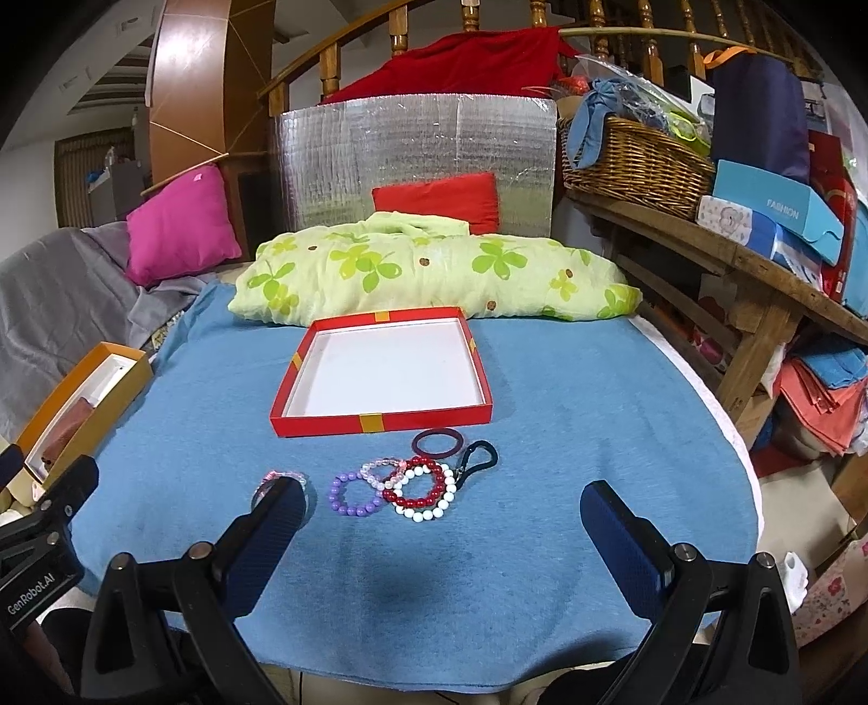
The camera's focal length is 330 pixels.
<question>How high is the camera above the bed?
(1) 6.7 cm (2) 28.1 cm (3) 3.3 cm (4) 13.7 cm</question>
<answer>(2) 28.1 cm</answer>
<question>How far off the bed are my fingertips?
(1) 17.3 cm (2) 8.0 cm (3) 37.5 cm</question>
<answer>(1) 17.3 cm</answer>
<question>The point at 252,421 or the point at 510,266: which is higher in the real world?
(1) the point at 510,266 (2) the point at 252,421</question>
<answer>(1) the point at 510,266</answer>
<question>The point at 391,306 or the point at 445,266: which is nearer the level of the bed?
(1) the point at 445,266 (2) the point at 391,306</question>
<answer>(2) the point at 391,306</answer>
